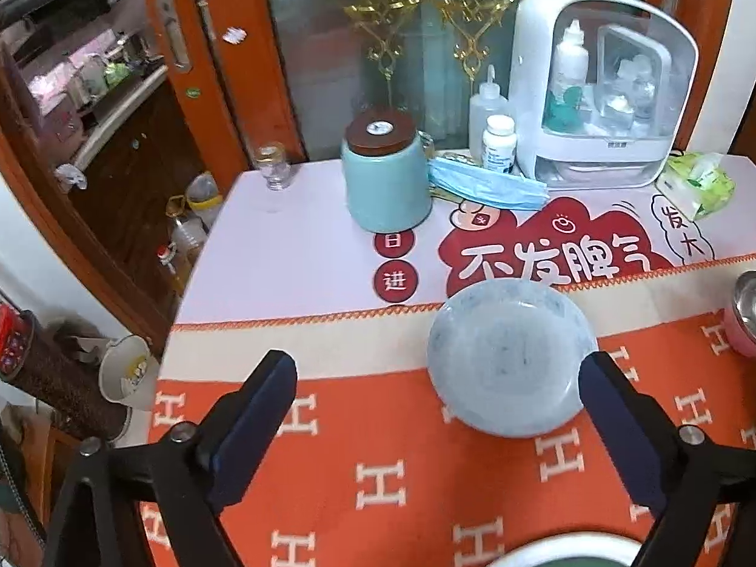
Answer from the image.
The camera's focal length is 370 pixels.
From the image, the width of the teal cylinder container is estimated at 4.1 inches.
The range from the camera to the teal cylinder container is 16.4 inches.
From where the picture was taken, the pale blue-white patterned deep plate at pixel (508, 341) is about 15.3 inches away.
The maximum extent of the teal cylinder container is roughly 6.3 inches.
The segment joining the pale blue-white patterned deep plate at pixel (508, 341) and the teal cylinder container at pixel (383, 158) has a length of 9.7 inches.
